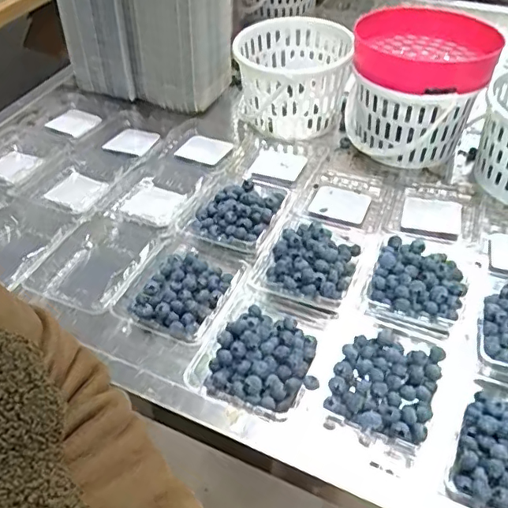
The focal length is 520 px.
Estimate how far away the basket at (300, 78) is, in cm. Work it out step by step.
Edges: (294, 16), (294, 141)
Real span ~ 19.0 cm
Span in pixels = 141 - 16 = 125 px
Depth = focal length * real span / span in pixels = 520 * 19.0 / 125 = 79.0 cm
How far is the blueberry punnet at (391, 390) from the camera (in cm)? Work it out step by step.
Edges: (405, 336), (371, 465)
Real span ~ 12.6 cm
Span in pixels = sqrt((405 - 371)**2 + (465 - 336)**2) = 133 px
Depth = focal length * real span / span in pixels = 520 * 12.6 / 133 = 49.3 cm
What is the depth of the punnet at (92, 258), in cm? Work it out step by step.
Edges: (23, 288), (161, 231)
Real span ~ 17.8 cm
Span in pixels = sqrt((161 - 23)**2 + (288 - 231)**2) = 149 px
Depth = focal length * real span / span in pixels = 520 * 17.8 / 149 = 62.1 cm
